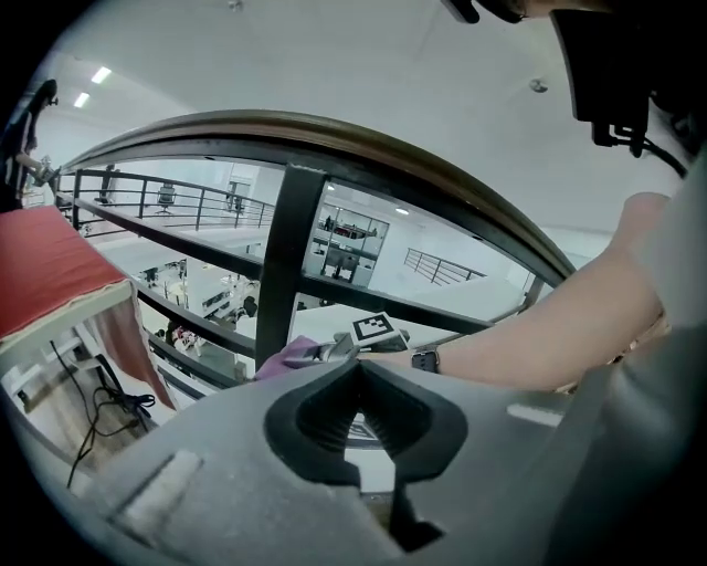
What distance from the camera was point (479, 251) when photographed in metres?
3.584

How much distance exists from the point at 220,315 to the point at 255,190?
147.50 inches

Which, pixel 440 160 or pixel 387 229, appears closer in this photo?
pixel 440 160

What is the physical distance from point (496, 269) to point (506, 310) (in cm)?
142.3

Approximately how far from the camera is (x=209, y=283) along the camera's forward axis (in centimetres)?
337.8

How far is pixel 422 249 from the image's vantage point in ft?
21.609

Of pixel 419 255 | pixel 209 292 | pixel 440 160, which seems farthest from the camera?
pixel 419 255

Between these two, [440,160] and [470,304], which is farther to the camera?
[470,304]

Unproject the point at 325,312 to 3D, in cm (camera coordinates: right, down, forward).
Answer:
(-37.0, 39.6, 198.1)

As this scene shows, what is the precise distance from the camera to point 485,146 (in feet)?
7.461

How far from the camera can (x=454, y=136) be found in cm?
244.9

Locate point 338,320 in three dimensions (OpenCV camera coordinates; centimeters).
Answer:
(-21.2, 49.5, 200.4)

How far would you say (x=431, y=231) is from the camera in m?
6.283

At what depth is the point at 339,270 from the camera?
7.987 metres

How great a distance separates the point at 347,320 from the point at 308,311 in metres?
0.483

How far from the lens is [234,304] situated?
15.165 feet

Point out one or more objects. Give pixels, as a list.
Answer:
- cloth (291, 357)
- black post (281, 265)

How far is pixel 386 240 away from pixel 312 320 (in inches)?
250.65
